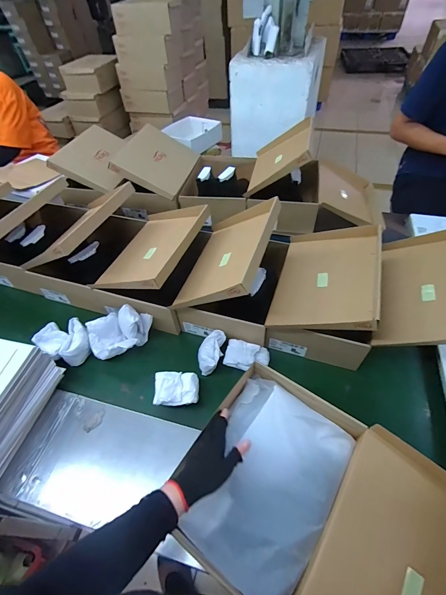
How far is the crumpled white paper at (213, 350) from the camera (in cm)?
80.0
